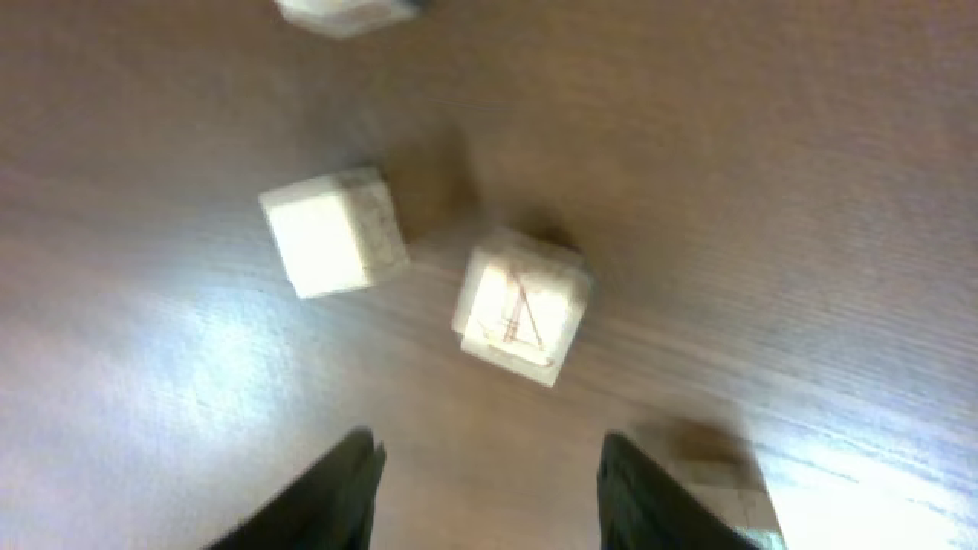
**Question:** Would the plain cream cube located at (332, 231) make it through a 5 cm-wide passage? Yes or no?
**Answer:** Yes

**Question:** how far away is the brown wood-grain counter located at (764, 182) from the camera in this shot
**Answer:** Approx. 14.4 cm

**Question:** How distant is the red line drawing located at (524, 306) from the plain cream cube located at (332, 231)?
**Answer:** Approx. 6.4 cm

